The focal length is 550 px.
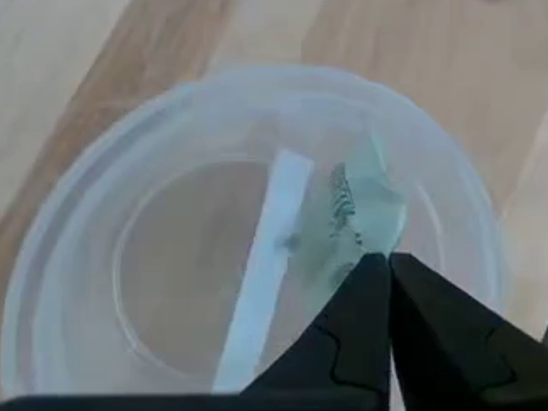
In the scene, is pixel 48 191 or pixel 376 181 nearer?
pixel 376 181

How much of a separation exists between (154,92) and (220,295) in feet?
0.207

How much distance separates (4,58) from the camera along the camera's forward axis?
0.145 metres

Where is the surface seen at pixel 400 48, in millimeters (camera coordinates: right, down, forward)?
(43, -53, 179)

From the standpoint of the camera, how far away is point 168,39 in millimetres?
157

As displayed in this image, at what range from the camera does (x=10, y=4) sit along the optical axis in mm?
144

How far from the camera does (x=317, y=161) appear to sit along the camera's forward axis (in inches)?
6.85

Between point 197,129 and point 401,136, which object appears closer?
point 197,129

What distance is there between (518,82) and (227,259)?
12.5cm

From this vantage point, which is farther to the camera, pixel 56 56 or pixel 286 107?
pixel 286 107

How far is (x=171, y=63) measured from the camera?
0.158 meters

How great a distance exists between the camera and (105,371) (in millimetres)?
165

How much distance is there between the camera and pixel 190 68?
0.159 meters

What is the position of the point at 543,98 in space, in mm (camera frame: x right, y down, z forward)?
(105, -41, 200)

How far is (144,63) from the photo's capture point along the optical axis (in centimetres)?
15.6

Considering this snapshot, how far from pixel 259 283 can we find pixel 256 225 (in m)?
0.018

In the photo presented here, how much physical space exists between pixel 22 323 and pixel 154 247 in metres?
0.039

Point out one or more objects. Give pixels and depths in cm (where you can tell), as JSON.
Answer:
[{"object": "white strip", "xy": [261, 263], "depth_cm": 17.2}, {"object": "clear round bin", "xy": [92, 229]}, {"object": "small green-and-white packet", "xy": [359, 208], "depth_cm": 12.2}]
